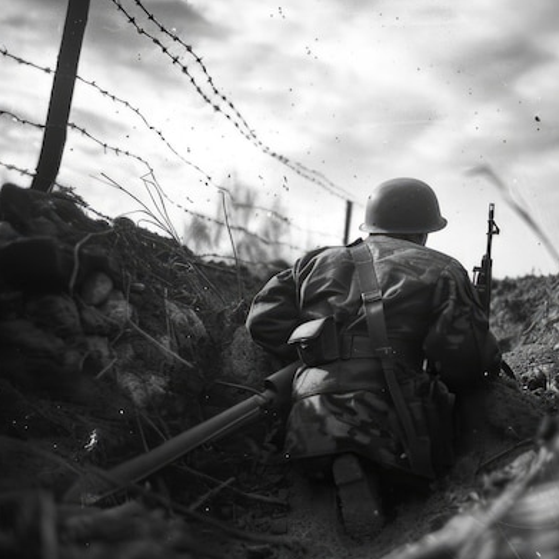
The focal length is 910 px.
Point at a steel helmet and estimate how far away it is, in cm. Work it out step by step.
Pixel: (402, 209)
Edges: (365, 210), (438, 208)
Size in pixels = sqrt((438 - 365)**2 + (210 - 208)**2) = 73 px
Physical size ~ 26.7 cm
Depth = focal length * physical size / size in pixels = 910 * 26.7 / 73 = 332.8 cm
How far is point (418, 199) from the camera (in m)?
3.340
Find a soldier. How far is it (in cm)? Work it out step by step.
Pixel: (378, 352)
Edges: (358, 538), (395, 180)
Size in pixels = sqrt((395 - 358)**2 + (538 - 180)**2) = 360 px
Physical size ~ 107.6 cm
Depth = focal length * physical size / size in pixels = 910 * 107.6 / 360 = 272.0 cm
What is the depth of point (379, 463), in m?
2.538
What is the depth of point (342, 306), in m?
2.758
